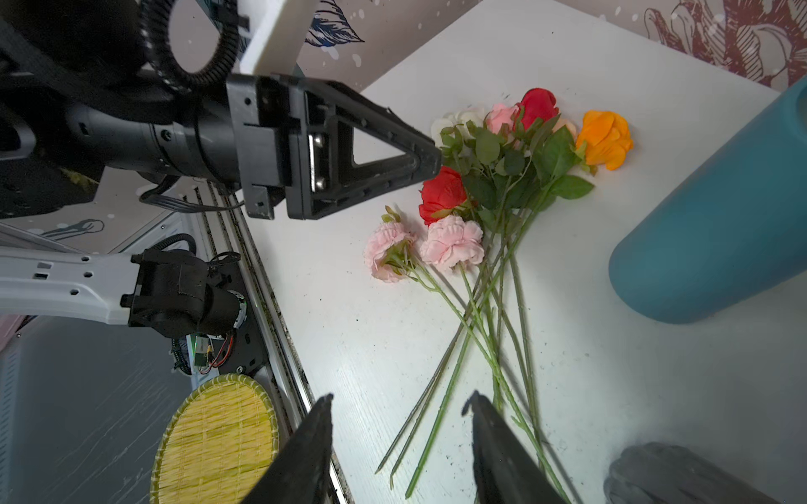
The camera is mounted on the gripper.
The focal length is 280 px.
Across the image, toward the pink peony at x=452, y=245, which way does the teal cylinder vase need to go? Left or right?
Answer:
left
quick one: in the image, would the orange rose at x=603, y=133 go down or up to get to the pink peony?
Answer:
down
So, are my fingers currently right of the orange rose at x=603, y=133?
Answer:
Nope
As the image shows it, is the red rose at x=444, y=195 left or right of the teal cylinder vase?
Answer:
left
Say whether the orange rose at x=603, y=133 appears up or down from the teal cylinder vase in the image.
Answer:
up
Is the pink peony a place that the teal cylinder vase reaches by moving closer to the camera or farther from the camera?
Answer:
farther
